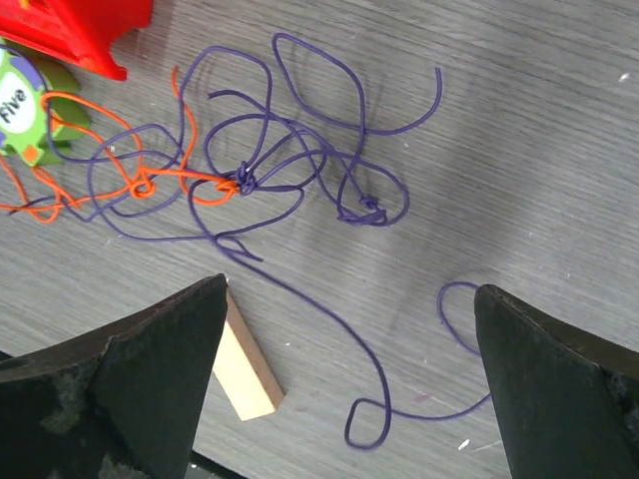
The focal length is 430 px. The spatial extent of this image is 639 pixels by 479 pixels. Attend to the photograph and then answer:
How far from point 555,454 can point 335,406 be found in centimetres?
17.4

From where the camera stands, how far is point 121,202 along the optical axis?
0.25 metres

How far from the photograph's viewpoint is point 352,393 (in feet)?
0.79

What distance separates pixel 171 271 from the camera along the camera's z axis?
0.26m

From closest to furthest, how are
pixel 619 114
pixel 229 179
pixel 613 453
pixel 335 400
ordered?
pixel 613 453
pixel 619 114
pixel 229 179
pixel 335 400

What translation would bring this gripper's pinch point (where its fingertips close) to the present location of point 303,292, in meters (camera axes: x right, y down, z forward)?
(-0.019, 0.011, 0.085)

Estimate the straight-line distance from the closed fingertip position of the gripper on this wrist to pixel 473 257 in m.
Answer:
0.08

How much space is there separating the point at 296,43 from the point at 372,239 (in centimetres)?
9.9

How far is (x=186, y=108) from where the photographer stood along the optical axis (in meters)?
0.23

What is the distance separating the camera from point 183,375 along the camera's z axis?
0.384 ft

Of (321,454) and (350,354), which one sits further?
(321,454)

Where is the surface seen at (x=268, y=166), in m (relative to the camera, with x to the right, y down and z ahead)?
(-0.025, -0.037, 0.221)

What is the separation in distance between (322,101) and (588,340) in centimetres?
15.5

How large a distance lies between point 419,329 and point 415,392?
0.04 meters

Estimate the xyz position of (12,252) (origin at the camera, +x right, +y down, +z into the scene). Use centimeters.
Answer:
(-19.5, 0.9, 29.1)

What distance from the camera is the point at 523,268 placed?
0.20m

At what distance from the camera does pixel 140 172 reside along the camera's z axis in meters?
0.24

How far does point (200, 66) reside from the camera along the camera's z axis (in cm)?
21.8

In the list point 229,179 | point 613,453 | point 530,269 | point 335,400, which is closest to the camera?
point 613,453

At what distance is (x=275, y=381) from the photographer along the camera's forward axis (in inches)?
9.91

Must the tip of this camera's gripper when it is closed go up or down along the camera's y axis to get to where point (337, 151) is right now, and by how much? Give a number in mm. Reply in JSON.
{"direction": "up", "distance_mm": 60}

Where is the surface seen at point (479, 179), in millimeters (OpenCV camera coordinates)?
(73, -27, 191)

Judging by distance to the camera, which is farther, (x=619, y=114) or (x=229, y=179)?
(x=229, y=179)

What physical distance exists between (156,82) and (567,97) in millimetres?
196

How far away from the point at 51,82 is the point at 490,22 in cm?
21.3

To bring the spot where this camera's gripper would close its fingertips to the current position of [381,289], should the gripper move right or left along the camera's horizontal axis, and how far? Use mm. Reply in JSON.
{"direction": "right", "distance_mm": 22}

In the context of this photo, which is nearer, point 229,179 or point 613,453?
point 613,453
